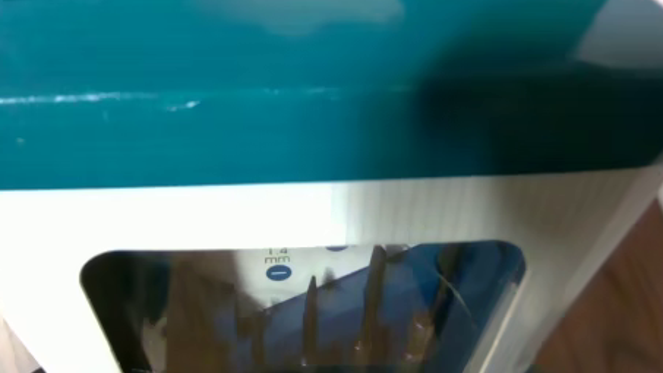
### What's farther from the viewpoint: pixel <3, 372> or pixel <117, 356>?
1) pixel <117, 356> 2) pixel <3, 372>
2

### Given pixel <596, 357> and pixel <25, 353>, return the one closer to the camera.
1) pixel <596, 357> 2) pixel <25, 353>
2

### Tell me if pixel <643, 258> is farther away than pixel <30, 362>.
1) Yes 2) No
1

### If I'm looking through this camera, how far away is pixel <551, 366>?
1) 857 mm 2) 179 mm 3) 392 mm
3

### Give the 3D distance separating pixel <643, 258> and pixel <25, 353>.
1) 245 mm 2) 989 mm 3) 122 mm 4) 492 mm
4

